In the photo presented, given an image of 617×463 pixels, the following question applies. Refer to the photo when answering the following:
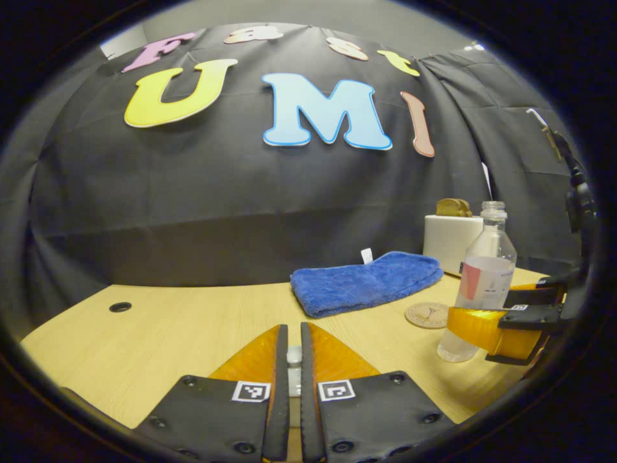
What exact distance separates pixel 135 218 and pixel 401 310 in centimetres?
63.7

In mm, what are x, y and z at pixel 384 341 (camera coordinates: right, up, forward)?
(111, -172, 235)

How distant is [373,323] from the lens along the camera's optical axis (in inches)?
11.40

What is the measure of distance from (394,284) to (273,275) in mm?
291

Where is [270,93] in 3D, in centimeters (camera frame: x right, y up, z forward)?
(-9.7, 45.0, 45.5)

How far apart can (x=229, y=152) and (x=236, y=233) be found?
22.9 cm

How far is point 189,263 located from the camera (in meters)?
0.438

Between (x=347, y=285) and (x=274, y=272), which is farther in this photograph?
(x=274, y=272)

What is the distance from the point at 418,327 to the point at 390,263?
267 mm

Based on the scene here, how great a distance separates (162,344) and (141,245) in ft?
1.070

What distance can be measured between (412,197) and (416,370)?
55.2cm

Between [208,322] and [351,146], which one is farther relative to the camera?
[351,146]

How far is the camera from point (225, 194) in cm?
44.6

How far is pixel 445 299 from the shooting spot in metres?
0.327

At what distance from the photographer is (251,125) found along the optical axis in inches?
17.76

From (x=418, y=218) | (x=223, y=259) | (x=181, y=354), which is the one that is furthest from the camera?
(x=418, y=218)

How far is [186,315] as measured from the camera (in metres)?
0.302

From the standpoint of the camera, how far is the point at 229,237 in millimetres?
457

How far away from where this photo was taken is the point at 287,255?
50.1 cm

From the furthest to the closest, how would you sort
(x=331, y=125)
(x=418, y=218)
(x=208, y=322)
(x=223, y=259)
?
(x=418, y=218) → (x=331, y=125) → (x=223, y=259) → (x=208, y=322)

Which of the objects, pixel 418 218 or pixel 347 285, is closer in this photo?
pixel 347 285

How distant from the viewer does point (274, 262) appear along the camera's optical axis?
0.495 meters

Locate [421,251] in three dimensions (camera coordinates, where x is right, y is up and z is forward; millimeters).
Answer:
(378, -73, 609)
